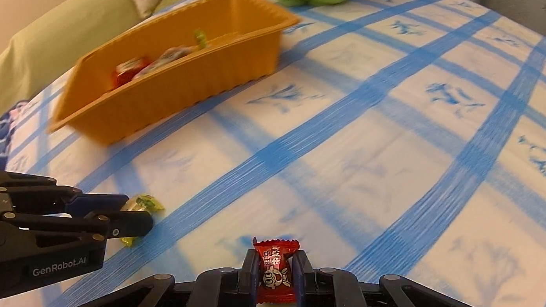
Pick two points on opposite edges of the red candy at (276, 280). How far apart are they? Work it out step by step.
Real size ≈ 3.3 cm
Edges: (276, 240), (276, 303)
Size in pixels = 303 − 240 = 63 px
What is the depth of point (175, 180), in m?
0.236
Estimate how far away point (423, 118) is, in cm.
22.6
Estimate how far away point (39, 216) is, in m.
0.124
